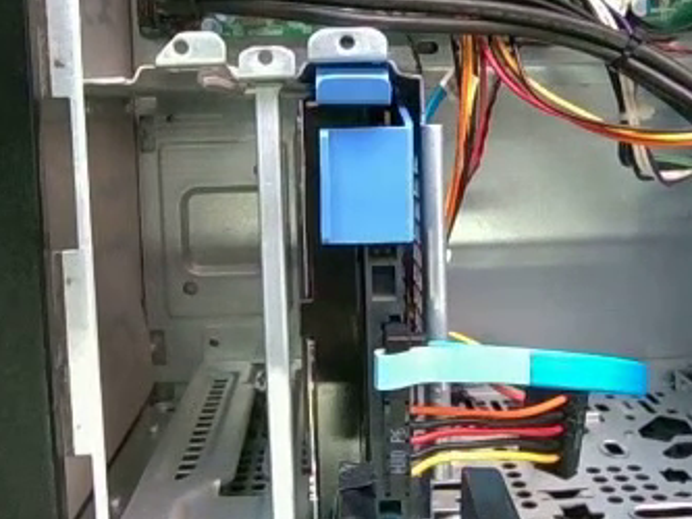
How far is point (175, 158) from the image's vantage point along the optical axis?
1.100 feet

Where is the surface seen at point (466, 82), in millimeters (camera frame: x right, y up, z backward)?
(39, 58, -262)

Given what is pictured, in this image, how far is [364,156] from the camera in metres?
0.182

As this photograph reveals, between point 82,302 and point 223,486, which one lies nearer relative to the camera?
point 82,302

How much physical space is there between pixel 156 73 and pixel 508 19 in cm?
11.7

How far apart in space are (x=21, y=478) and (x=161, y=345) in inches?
6.72

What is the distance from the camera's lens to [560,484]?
27.1cm

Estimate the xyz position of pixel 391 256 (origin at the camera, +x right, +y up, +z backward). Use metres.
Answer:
(0.011, 0.001, -0.192)

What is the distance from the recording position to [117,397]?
0.918 ft

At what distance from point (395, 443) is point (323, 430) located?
0.059 feet

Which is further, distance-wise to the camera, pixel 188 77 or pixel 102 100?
pixel 102 100

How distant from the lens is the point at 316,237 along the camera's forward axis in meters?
0.189

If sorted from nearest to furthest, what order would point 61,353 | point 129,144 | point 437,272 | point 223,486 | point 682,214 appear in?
point 61,353 < point 437,272 < point 223,486 < point 129,144 < point 682,214

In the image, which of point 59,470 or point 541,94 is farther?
point 541,94

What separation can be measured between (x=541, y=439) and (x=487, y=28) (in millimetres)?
126

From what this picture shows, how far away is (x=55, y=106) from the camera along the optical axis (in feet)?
0.554

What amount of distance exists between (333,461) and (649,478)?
130mm

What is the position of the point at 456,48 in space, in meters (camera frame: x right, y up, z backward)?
(0.037, 0.070, -0.267)

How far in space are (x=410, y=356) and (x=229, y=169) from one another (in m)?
0.176

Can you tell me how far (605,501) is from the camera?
258mm

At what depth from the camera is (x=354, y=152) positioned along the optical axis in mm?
182

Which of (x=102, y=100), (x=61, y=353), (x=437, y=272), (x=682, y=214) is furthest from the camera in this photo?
(x=682, y=214)

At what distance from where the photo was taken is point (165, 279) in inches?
13.50
